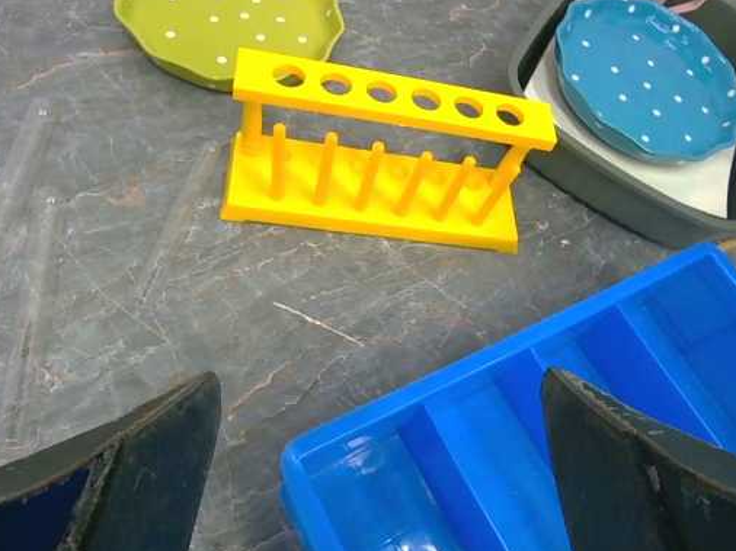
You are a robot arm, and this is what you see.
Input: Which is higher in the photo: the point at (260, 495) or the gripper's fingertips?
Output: the gripper's fingertips
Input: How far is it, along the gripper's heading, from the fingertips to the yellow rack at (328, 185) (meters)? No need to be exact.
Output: 0.26 metres
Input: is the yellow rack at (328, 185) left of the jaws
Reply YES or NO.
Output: YES
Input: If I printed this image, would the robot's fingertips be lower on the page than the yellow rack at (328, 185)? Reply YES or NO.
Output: YES
